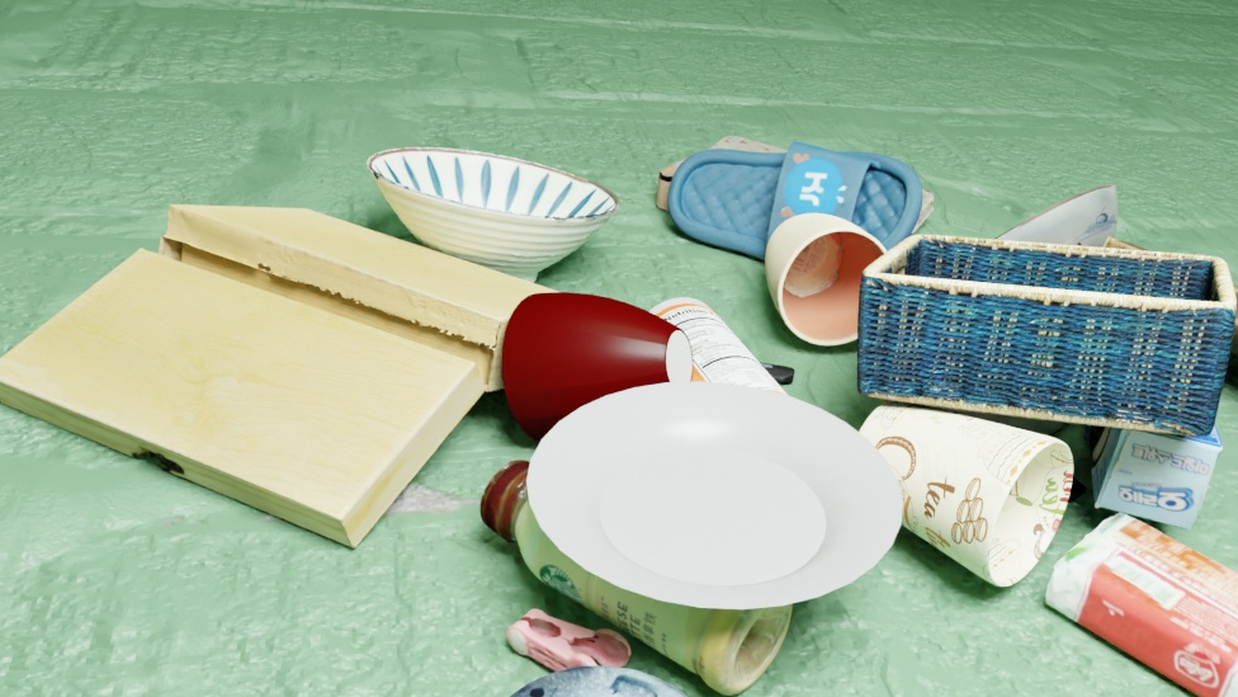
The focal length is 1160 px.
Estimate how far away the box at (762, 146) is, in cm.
102.8
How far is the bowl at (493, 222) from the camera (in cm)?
84.1
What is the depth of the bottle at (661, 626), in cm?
55.9
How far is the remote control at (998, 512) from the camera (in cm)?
68.2
